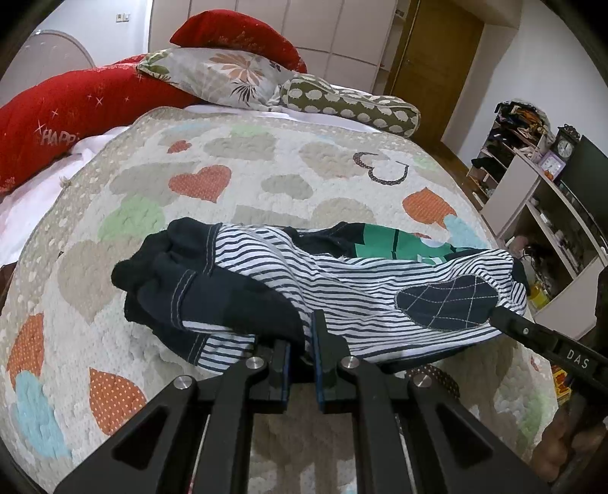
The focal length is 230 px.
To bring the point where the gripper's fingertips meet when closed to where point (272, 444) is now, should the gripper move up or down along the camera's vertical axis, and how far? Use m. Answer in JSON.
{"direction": "down", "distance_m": 0.098}

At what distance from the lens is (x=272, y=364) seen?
7.9 cm

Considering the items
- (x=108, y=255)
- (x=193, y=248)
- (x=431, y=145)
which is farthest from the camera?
(x=431, y=145)

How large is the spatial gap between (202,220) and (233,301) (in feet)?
0.50

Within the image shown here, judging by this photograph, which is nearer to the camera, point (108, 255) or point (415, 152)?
point (108, 255)

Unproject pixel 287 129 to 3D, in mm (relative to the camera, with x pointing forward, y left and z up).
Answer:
(452, 32, 271)

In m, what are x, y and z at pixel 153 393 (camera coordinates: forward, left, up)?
(0.126, 0.111, -0.104)

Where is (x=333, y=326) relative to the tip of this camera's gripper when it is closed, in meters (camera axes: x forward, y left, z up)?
(0.032, -0.023, -0.017)

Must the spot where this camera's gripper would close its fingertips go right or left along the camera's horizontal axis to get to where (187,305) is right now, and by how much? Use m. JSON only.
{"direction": "left", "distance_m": 0.072}

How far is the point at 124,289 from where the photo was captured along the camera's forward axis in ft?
0.45

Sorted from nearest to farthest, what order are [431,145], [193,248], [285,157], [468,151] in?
[193,248] → [285,157] → [468,151] → [431,145]

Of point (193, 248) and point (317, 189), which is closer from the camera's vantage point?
point (193, 248)

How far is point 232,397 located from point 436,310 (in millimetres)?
189

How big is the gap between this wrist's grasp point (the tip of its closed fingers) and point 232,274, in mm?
58

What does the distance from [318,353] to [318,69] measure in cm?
217.0

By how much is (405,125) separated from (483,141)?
88.14 inches

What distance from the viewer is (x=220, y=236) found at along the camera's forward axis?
0.17m

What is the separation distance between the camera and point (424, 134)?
2396 millimetres

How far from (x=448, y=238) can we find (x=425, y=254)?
0.09m

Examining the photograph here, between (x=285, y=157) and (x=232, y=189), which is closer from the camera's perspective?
(x=232, y=189)

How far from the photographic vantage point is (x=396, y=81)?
6.308 ft

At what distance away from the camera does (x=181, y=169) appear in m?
0.30

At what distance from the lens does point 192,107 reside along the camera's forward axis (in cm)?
50.7

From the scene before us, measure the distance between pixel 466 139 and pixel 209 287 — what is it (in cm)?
310.6

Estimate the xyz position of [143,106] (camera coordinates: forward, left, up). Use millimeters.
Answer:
(415, 415, 389)

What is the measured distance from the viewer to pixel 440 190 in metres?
0.38

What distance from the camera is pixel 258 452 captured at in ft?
0.38
